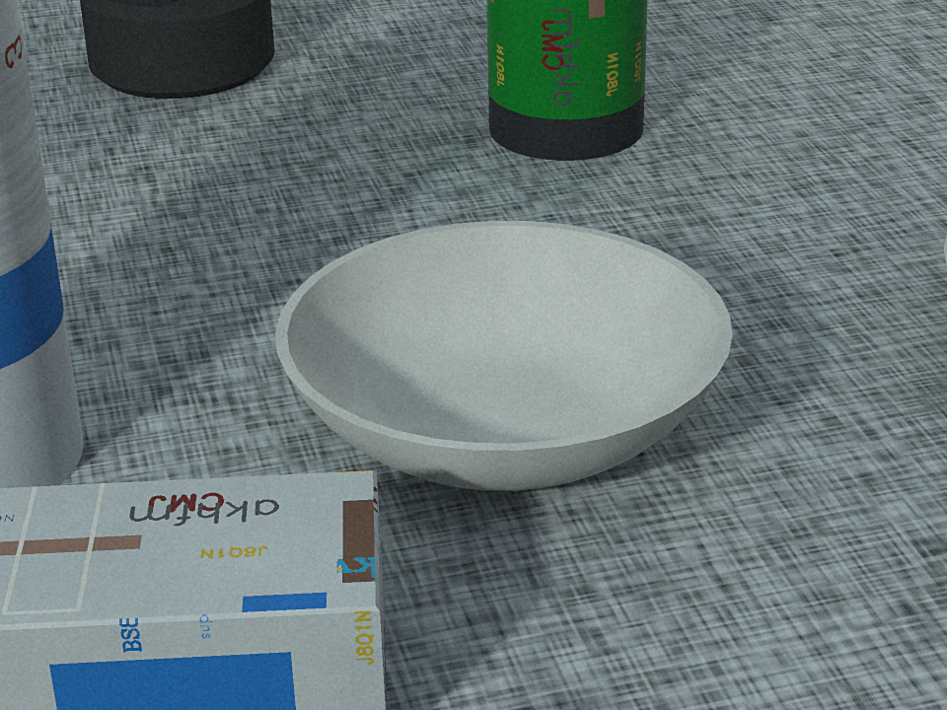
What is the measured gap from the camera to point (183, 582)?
0.384m

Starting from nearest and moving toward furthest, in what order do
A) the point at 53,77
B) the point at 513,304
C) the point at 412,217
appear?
the point at 513,304 → the point at 412,217 → the point at 53,77

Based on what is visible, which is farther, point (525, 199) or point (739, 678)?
point (525, 199)

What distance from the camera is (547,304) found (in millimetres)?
528

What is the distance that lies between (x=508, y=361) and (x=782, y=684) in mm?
142

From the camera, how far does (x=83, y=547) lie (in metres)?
0.395

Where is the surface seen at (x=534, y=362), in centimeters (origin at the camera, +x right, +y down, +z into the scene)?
(1.7, 0.2, 52.0)

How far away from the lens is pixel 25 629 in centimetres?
37.4

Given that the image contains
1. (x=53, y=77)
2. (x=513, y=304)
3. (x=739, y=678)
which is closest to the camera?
(x=739, y=678)

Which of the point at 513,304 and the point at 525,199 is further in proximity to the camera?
the point at 525,199

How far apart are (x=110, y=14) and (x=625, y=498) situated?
30.7cm

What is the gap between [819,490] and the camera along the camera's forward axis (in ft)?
1.549

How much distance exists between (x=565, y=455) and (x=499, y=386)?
0.242 ft

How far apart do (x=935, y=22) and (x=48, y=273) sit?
0.412 metres

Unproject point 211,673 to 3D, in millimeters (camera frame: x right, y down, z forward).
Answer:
(-53, 64, 382)

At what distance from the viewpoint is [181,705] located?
386 millimetres

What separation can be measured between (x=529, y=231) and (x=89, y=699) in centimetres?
20.2

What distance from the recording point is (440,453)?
43.8 cm

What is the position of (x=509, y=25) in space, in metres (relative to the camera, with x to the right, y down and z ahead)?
(0.012, -0.108, 0.623)

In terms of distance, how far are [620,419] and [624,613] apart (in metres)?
0.075

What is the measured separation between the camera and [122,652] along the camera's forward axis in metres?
0.378

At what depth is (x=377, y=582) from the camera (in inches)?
15.11
